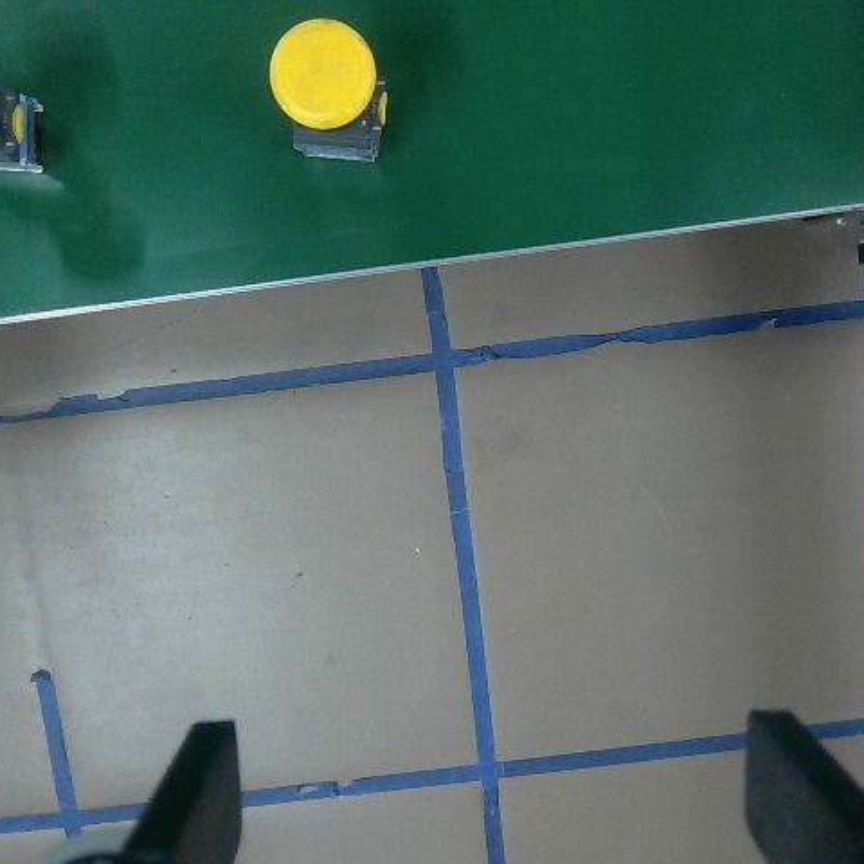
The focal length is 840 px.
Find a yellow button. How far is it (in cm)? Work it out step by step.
Position in the image: (323, 71)
Endpoints: (270, 73), (375, 73)
Apparent size = 375 − 270 = 105 px
True size ≈ 4.0 cm
Distance = focal length × true size ÷ apparent size = 840 × 4.0 ÷ 105 = 32.0 cm
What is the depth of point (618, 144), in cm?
37.1
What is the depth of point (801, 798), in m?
0.123
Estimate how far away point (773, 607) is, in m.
0.475
